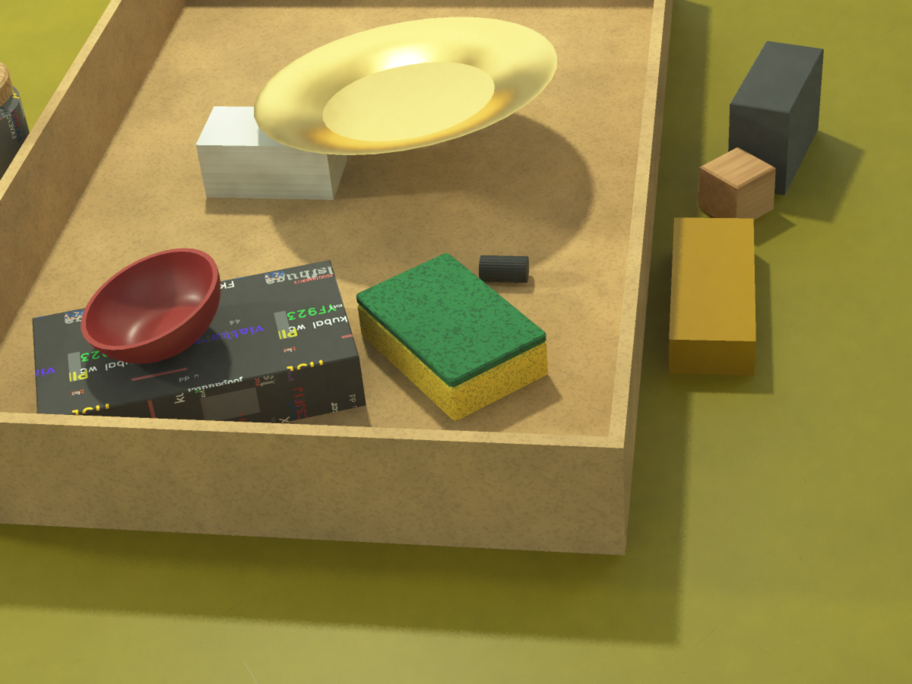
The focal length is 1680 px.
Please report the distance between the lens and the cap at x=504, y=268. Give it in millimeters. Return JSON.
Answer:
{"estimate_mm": 1036}
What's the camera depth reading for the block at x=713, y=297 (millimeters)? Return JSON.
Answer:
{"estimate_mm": 983}
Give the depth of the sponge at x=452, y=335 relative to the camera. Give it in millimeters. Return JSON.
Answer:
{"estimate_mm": 959}
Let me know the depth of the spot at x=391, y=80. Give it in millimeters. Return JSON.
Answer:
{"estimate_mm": 1154}
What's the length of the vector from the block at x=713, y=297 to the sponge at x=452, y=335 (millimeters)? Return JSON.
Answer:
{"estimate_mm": 156}
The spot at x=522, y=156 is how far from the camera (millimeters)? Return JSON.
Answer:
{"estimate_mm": 1155}
